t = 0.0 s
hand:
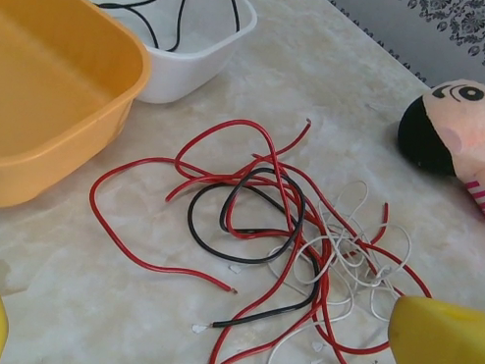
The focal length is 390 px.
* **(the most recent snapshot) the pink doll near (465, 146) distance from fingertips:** 358 millimetres
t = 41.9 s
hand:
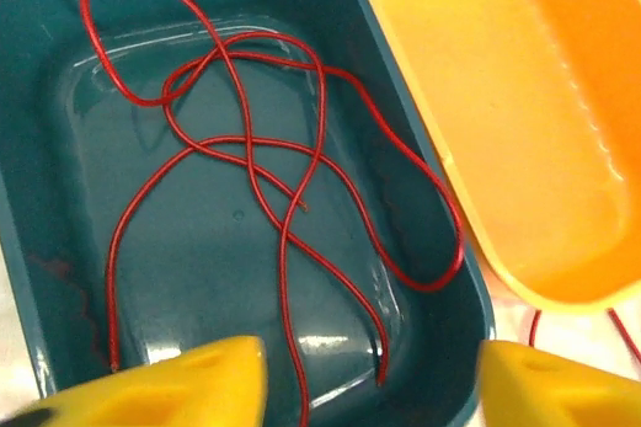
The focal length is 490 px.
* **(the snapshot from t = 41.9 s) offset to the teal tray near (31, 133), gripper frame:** 141 millimetres to the left / 4 millimetres up / 118 millimetres forward
